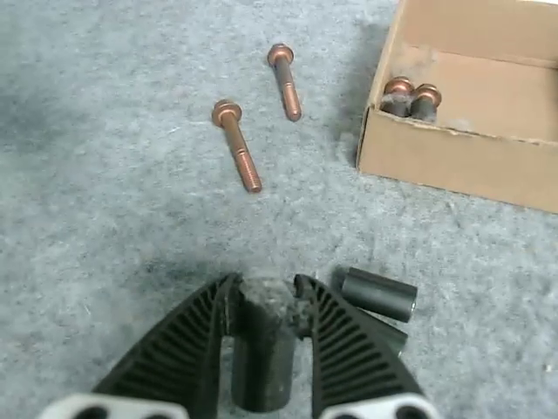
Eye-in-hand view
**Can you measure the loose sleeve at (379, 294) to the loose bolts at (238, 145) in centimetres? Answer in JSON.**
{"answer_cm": 12.6}

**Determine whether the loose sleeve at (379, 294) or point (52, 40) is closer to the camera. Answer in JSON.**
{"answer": "loose sleeve at (379, 294)"}

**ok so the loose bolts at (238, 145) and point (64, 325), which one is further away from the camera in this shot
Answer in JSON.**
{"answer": "loose bolts at (238, 145)"}

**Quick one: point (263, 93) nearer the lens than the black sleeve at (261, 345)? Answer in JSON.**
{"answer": false}

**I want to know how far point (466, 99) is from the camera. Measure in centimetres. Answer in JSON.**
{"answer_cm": 28.6}

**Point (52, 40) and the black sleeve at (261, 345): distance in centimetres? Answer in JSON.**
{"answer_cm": 35.7}

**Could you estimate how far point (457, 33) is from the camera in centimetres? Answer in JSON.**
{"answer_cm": 30.9}

